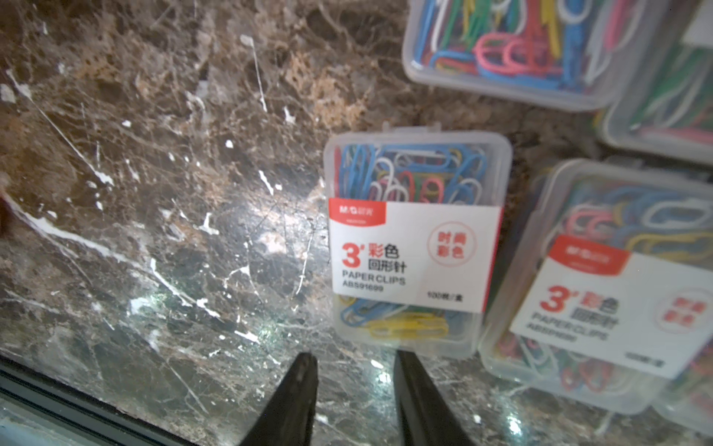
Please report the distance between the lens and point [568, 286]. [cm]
Around 6.9 cm
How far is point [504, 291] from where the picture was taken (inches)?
Around 3.2 in
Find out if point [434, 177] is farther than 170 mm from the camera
No
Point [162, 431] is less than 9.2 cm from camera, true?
No
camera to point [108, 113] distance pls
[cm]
Around 11.2 cm
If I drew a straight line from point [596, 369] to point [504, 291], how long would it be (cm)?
Around 3.4 cm
